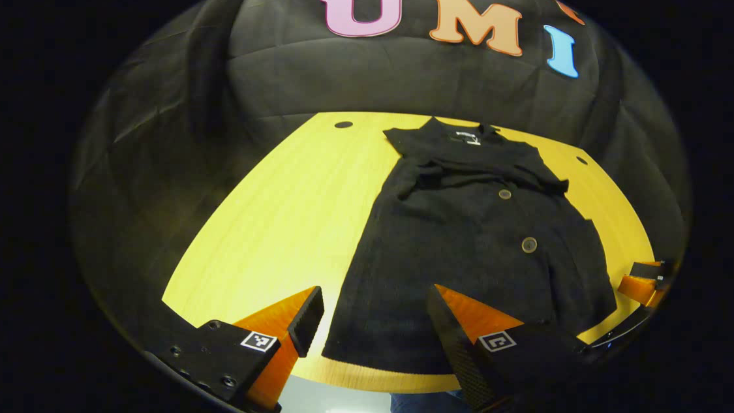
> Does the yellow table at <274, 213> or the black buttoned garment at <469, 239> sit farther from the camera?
yellow table
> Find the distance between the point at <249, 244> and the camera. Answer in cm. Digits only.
23.2
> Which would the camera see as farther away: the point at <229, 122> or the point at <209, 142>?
point at <229, 122>
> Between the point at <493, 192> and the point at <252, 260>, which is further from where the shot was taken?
point at <493, 192>
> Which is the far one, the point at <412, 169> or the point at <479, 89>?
point at <479, 89>
